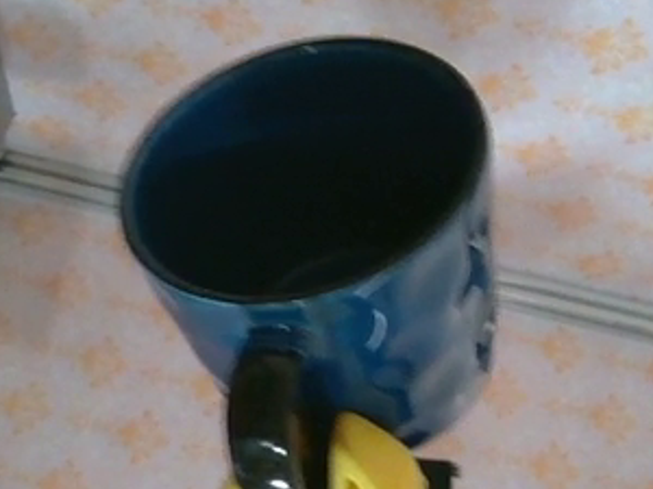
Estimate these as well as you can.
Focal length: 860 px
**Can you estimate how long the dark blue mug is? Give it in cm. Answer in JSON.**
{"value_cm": 11.0}

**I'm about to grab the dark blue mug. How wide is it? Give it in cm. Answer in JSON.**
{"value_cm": 7.4}

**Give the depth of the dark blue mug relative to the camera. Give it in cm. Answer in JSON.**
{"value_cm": 24.6}

